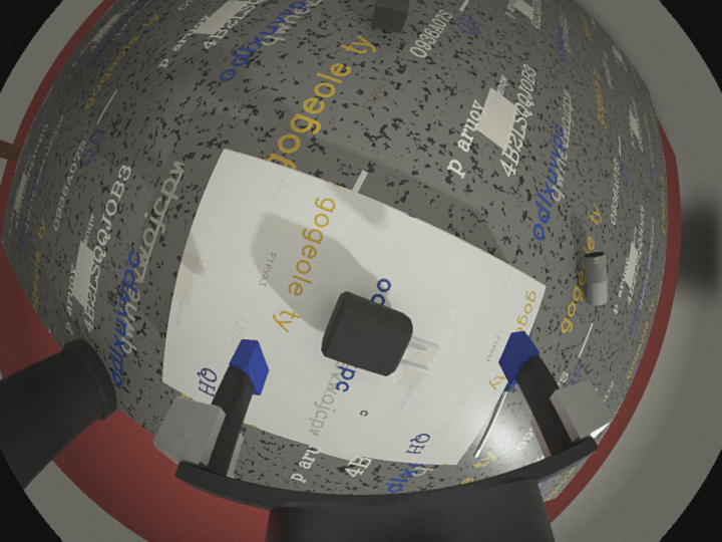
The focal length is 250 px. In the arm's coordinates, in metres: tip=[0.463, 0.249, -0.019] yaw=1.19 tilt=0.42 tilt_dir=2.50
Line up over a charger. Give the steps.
Charger: at (371, 336)
Where the gripper would land: (385, 350)
Offset right in the image: about -0.006 m
Offset up in the image: about 0.007 m
Image right, in the arm's axes = (cos(yaw), sin(yaw)) = (cos(1.19), sin(1.19)) = (0.372, 0.928)
Image up, in the arm's axes = (-sin(yaw), cos(yaw)) = (-0.928, 0.372)
Move = offset right * image right + offset up * image up = -0.006 * (0.372, 0.928) + 0.007 * (-0.928, 0.372) = (-0.009, -0.003) m
New position = tip + move = (0.463, 0.249) + (-0.009, -0.003) = (0.454, 0.246) m
Length of the move = sqrt((-0.009)^2 + (-0.003)^2) = 0.009 m
Lined up already (within 0.02 m)? 0.009 < 0.02, so yes
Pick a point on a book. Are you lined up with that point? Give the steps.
Book: at (288, 292)
Where the gripper would land: (385, 350)
Offset right in the image: about -0.044 m
Offset up in the image: about 0.022 m
Image right, in the arm's axes = (cos(yaw), sin(yaw)) = (cos(1.19), sin(1.19)) = (0.372, 0.928)
Image up, in the arm's axes = (-sin(yaw), cos(yaw)) = (-0.928, 0.372)
Move = offset right * image right + offset up * image up = -0.044 * (0.372, 0.928) + 0.022 * (-0.928, 0.372) = (-0.037, -0.033) m
New position = tip + move = (0.463, 0.249) + (-0.037, -0.033) = (0.426, 0.216) m
Length of the move = sqrt((-0.037)^2 + (-0.033)^2) = 0.050 m
Lined up (within 0.02 m)? 0.050 >= 0.02, so no
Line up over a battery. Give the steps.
Battery: at (596, 278)
Where the gripper would land: (385, 350)
Offset right in the image: about 0.225 m
Offset up in the image: about 0.019 m
Image right, in the arm's axes = (cos(yaw), sin(yaw)) = (cos(1.19), sin(1.19)) = (0.372, 0.928)
Image up, in the arm's axes = (-sin(yaw), cos(yaw)) = (-0.928, 0.372)
Move = offset right * image right + offset up * image up = 0.225 * (0.372, 0.928) + 0.019 * (-0.928, 0.372) = (0.066, 0.216) m
New position = tip + move = (0.463, 0.249) + (0.066, 0.216) = (0.529, 0.465) m
Length of the move = sqrt(0.066^2 + 0.216^2) = 0.226 m
Lined up already (within 0.02 m)? 0.226 >= 0.02, so no
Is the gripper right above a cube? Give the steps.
Cube: at (390, 15)
Where the gripper would land: (385, 350)
Offset right in the image: about 0.022 m
Offset up in the image: about 0.246 m
Image right, in the arm's axes = (cos(yaw), sin(yaw)) = (cos(1.19), sin(1.19)) = (0.372, 0.928)
Image up, in the arm's axes = (-sin(yaw), cos(yaw)) = (-0.928, 0.372)
Move = offset right * image right + offset up * image up = 0.022 * (0.372, 0.928) + 0.246 * (-0.928, 0.372) = (-0.220, 0.112) m
New position = tip + move = (0.463, 0.249) + (-0.220, 0.112) = (0.243, 0.361) m
Length of the move = sqrt((-0.220)^2 + 0.112^2) = 0.247 m
Lined up (within 0.02 m)? 0.247 >= 0.02, so no
